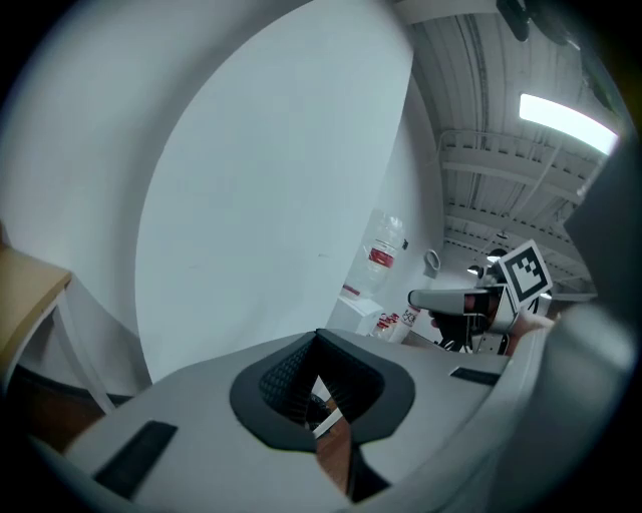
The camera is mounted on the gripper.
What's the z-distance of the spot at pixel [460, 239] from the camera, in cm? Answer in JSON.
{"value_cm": 447.0}
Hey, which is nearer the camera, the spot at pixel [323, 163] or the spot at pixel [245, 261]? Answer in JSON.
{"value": "spot at pixel [245, 261]"}
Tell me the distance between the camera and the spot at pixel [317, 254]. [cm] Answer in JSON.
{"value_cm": 38.2}
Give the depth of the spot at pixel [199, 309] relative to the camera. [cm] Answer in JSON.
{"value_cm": 22.5}
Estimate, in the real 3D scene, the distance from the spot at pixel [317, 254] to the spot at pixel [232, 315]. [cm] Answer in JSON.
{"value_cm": 23.9}
